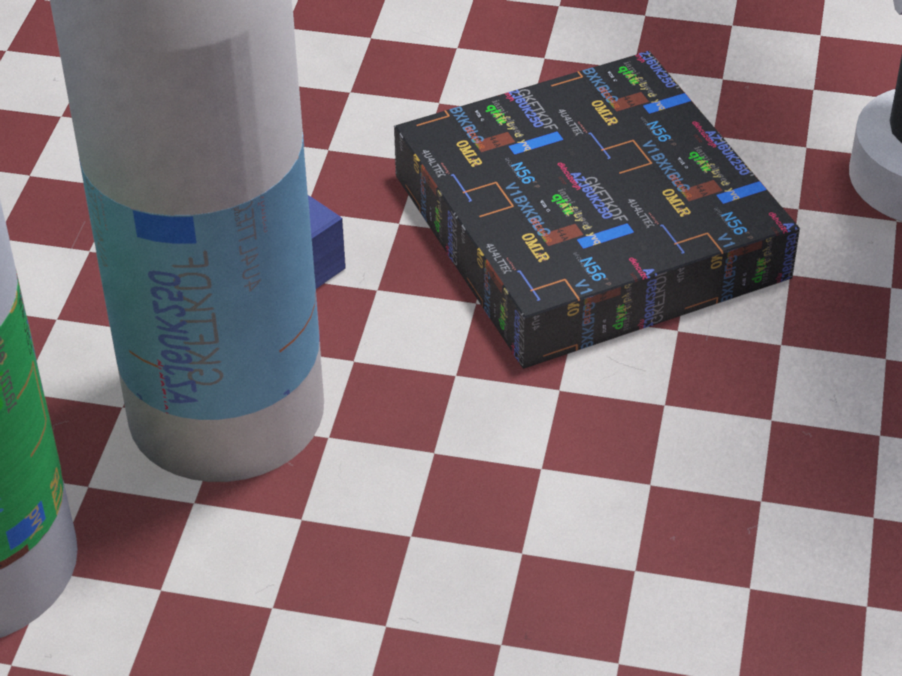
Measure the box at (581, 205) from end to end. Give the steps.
Physical span: about 14.7 cm
Opposite edges: (445, 251), (735, 154)
Apparent span = sqrt((735 - 445)^2 + (251 - 154)^2) = 306 px
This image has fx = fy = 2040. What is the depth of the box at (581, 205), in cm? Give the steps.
Depth = focal length * physical span / apparent span = 2040 * 14.7 / 306 = 98.0 cm
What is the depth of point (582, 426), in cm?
90.2
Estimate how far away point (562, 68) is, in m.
1.081
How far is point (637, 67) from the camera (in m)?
1.026
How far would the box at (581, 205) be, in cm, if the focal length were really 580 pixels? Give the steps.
Depth = focal length * physical span / apparent span = 580 * 14.7 / 306 = 27.9 cm
